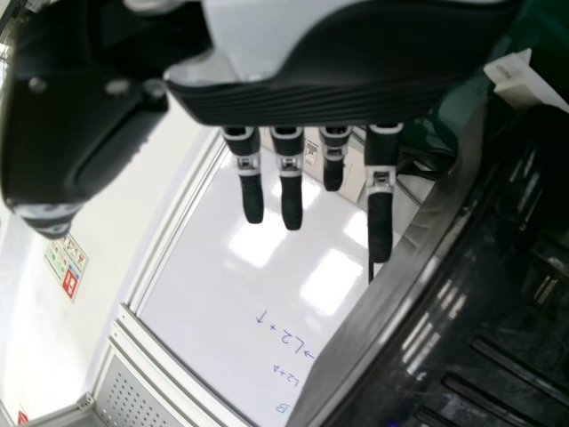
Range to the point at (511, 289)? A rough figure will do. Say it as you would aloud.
Six centimetres.
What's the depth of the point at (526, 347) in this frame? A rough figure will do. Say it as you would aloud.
Six centimetres.
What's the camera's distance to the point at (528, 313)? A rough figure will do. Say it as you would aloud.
Six centimetres.
